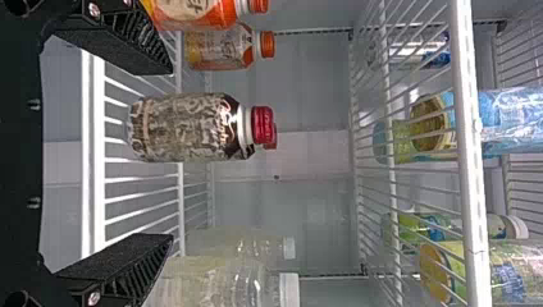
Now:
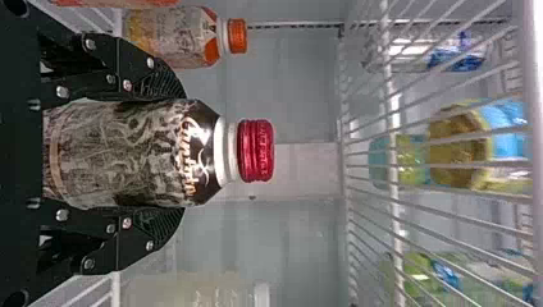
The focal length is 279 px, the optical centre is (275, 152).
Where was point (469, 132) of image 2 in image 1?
[434, 111]
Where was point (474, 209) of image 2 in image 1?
hidden
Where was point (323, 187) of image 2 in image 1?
[336, 167]
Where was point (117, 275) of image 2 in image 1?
[183, 225]
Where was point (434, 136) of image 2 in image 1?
[416, 116]
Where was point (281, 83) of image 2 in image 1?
[300, 80]
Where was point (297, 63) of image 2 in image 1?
[314, 62]
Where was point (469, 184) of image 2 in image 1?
[436, 147]
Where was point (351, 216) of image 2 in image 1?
[360, 191]
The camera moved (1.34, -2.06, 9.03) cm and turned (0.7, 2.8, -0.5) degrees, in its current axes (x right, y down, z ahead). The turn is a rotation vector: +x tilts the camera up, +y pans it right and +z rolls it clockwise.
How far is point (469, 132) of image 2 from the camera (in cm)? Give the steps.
In image 1: (434, 111)
Lens distortion: small
Corrected for the turn = (434, 111) rotated by (-0.7, -2.8, 0.5) degrees = (416, 117)
Shift in x = 416 - 469 = -53 px
Pixels from centre = 416 - 275 = 141 px
Depth = (focal length · move right - pixels from centre · move ahead) / shift = (279 · 1.34 - 141 · 9.03) / (-53) = (373.86 - 1273.23) / (-53) = -899.37 / (-53) = 17.0 cm
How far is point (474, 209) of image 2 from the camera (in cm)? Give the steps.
In image 1: hidden, so can't triangulate
Depth ≈ 47.1 cm
